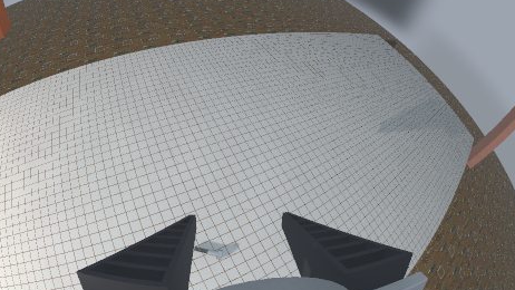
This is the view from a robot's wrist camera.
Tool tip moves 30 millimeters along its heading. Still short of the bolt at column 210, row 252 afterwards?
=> yes
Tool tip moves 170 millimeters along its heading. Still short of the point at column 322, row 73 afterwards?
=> yes
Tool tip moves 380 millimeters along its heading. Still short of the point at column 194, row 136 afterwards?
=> no
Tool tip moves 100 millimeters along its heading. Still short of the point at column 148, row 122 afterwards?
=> yes
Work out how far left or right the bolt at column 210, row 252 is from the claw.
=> 0.9 inches to the left
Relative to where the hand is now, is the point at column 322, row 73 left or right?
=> right
